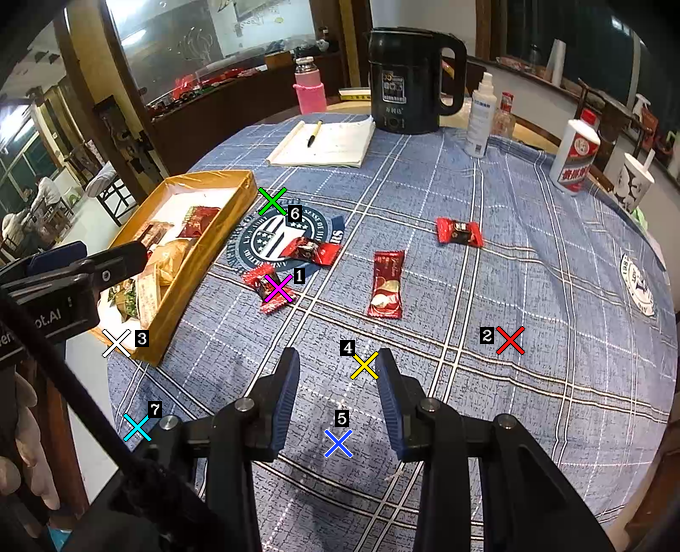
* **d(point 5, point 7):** 0.232 m
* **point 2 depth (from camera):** 0.218 m
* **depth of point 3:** 0.242 m
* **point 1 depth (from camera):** 0.275 m
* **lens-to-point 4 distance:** 0.229 m
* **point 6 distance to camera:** 0.373 m
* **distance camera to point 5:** 0.193 m
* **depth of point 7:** 0.202 m
